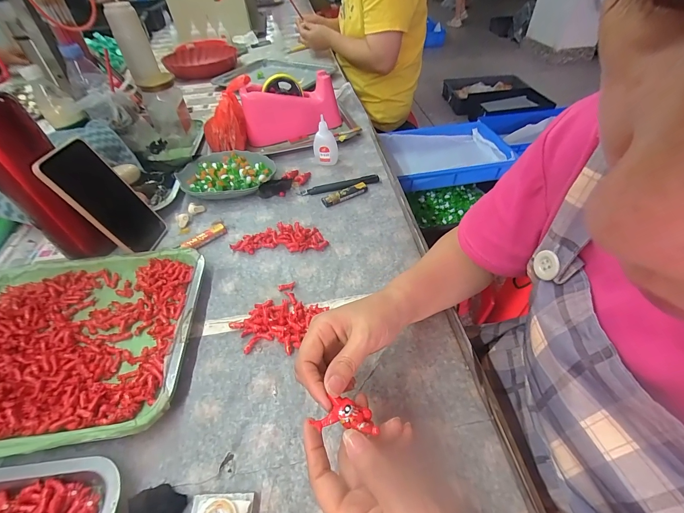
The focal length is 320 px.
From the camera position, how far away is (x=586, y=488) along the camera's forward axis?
0.26 metres

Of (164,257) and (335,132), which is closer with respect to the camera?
(164,257)

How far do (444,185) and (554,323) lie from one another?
65.9cm

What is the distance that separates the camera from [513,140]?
71.36 inches

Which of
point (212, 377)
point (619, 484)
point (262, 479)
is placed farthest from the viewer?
point (212, 377)

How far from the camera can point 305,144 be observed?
64.8 cm

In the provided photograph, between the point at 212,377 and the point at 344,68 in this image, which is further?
the point at 344,68

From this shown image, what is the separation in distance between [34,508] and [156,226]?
1.169 feet

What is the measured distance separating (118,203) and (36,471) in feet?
1.09

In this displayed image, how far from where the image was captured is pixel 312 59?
1.08 metres

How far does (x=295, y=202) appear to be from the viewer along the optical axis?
1.767 ft

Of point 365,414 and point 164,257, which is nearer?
point 365,414

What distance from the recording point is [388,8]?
0.86 m

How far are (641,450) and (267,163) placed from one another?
576mm

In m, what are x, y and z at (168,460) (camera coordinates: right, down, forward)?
(-0.160, 0.188, 0.294)

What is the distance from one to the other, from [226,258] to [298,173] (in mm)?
223

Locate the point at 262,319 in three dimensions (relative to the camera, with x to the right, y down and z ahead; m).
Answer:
(-0.095, 0.075, 0.380)

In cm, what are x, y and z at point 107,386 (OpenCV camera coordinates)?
(-24.3, 13.5, 33.0)

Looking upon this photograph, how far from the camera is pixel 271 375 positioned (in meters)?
0.34

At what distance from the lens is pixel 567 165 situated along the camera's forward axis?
0.23 meters

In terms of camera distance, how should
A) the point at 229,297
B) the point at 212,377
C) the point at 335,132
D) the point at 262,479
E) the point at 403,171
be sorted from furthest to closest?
1. the point at 403,171
2. the point at 335,132
3. the point at 229,297
4. the point at 212,377
5. the point at 262,479

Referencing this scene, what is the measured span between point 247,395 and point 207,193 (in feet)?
1.12

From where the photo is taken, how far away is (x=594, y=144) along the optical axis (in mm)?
213
